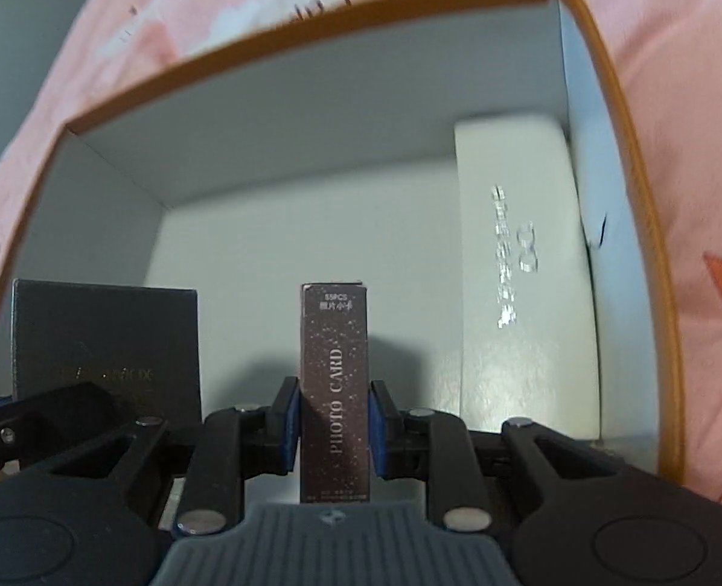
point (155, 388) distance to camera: 15.0 cm.
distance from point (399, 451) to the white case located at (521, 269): 11.6 cm.
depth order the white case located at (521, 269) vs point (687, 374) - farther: The white case located at (521, 269).
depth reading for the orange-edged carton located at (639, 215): 10.2 cm.
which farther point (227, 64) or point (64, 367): Point (227, 64).
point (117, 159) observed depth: 27.0 cm.
